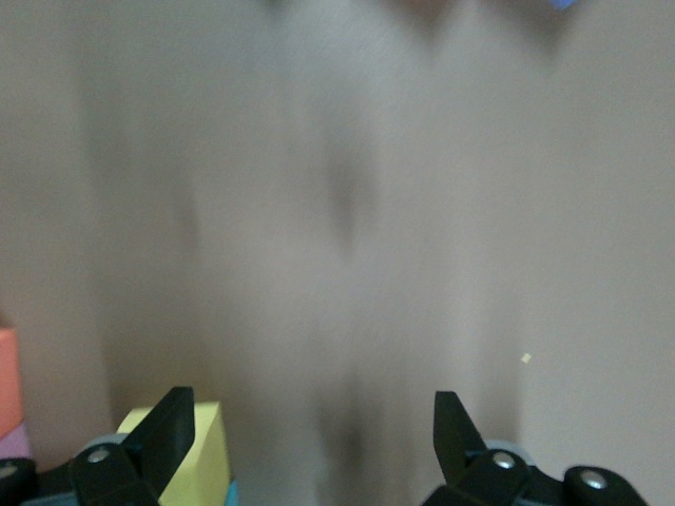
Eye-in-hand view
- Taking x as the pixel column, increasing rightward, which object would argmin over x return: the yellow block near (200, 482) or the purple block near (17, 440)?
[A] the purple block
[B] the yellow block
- [A] the purple block
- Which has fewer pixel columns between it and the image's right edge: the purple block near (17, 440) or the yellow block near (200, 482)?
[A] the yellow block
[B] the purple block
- [A] the yellow block
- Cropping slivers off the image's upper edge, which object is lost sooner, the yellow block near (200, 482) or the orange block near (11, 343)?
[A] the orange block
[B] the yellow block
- [A] the orange block
